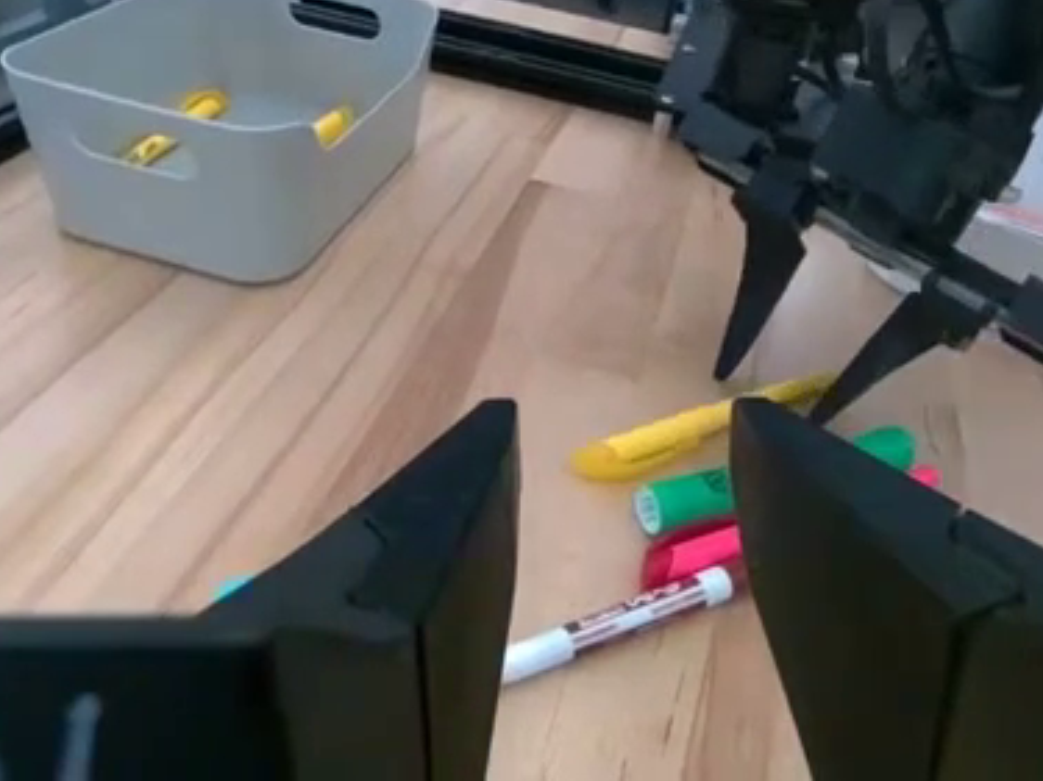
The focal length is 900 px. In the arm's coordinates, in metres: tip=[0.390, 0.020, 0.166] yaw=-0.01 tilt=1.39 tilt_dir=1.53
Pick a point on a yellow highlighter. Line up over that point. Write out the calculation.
Yellow highlighter: at (627, 457)
Where the gripper would land: below the image
Offset right in the image ≈ 0.043 m
Offset up in the image ≈ 0.176 m
Image right, in the arm's axes = (cos(yaw), sin(yaw)) = (cos(-0.01), sin(-0.01)) = (1.000, -0.010)
Image up, in the arm's axes = (-sin(yaw), cos(yaw)) = (0.010, 1.000)
Move = offset right * image right + offset up * image up = 0.043 * (1.000, -0.010) + 0.176 * (0.010, 1.000) = (0.045, 0.176) m
New position = tip + move = (0.390, 0.020) + (0.045, 0.176) = (0.435, 0.196) m
Distance to move = sqrt(0.045^2 + 0.176^2) = 0.182 m
Lined up already (within 0.02 m)? 0.182 >= 0.02, so no
